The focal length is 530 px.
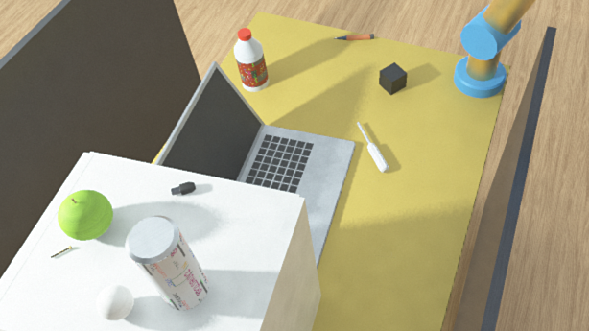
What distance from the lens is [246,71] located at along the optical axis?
1227 mm

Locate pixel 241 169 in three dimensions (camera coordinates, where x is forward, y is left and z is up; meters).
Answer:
(1.129, 0.111, -0.008)

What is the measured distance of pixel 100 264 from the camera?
67.5cm

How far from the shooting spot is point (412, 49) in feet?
4.299

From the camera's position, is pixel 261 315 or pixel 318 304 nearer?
pixel 261 315

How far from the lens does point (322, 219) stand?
105.0 cm

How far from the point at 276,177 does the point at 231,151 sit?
107 mm

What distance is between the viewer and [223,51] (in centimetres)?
231.1

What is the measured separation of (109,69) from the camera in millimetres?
1417

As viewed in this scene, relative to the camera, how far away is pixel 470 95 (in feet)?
3.928

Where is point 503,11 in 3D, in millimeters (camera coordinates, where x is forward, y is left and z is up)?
(1006, -406, 300)

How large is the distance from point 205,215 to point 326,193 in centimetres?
42.4

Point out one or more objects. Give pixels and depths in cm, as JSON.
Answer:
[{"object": "bottle", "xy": [250, 61], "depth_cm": 120.1}, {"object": "block", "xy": [392, 79], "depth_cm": 119.8}, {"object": "ball", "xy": [114, 302], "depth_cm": 60.4}, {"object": "screwdriver", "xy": [375, 153], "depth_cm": 112.0}]

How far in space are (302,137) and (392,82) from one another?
243mm

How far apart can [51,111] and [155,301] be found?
2.649ft

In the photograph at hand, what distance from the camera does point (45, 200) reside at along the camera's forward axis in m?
1.345
